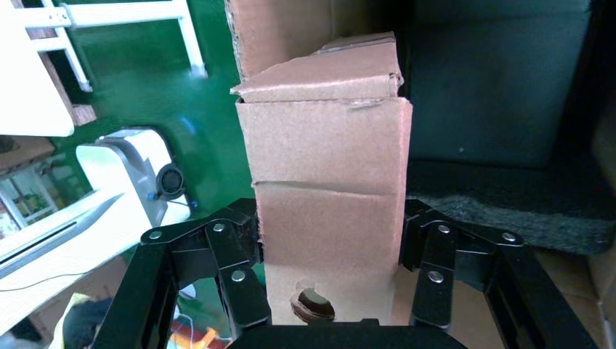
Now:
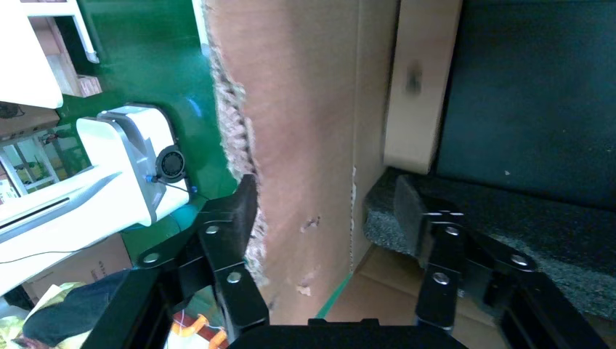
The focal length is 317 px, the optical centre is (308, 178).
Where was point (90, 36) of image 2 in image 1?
[82, 67]
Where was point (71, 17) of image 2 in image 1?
[63, 51]
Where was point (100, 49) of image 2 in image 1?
[93, 78]
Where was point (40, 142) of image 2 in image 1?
[36, 173]
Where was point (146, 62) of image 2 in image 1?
[138, 86]
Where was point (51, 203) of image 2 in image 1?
[60, 229]
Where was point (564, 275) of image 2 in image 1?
[501, 217]
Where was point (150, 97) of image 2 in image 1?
[144, 119]
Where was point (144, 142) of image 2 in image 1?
[143, 162]
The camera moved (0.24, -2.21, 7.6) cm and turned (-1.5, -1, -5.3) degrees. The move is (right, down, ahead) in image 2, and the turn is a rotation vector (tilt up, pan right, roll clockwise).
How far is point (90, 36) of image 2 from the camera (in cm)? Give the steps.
Same point in image 1: (82, 67)
Lens distortion: small
With the camera's turn undone = (82, 67) rotated by (1.5, 1, 5.3) degrees = (99, 39)
Shift in x = 99 - 90 = 9 px, too small to triangulate
Estimated depth ≈ 170.8 cm
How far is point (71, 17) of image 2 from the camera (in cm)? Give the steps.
Same point in image 1: (63, 51)
Lens distortion: small
With the camera's turn undone = (63, 51) rotated by (1.5, 1, 5.3) degrees = (82, 21)
Shift in x = 82 - 71 = 11 px
Pixels from centre = 82 - 308 = -226 px
Depth = (focal length × move right - pixels from centre × move ahead) / shift = (317 × 0.24 - (-226) × 7.6) / 11 = (76.08 - (-1717.6)) / 11 = 1793.68 / 11 = 163.1 cm
